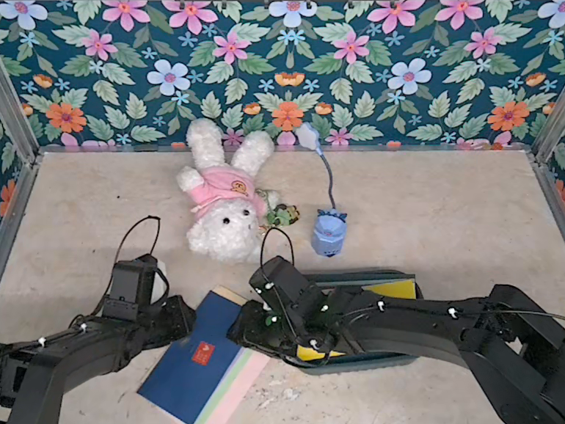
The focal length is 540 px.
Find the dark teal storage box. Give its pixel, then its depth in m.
(356, 283), 0.923 m
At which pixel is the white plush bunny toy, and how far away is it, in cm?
(227, 207), 99.0 cm
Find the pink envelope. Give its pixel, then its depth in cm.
(255, 362), 91.0 cm
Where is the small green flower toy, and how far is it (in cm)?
(286, 216), 108.5 cm
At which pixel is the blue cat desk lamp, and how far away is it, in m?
(329, 229), 0.986 m
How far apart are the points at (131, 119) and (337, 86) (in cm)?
45.9
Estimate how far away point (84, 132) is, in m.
1.232
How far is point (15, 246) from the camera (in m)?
1.069
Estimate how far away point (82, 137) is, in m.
1.240
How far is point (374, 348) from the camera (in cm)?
63.8
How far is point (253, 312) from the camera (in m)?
0.815
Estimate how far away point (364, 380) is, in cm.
89.0
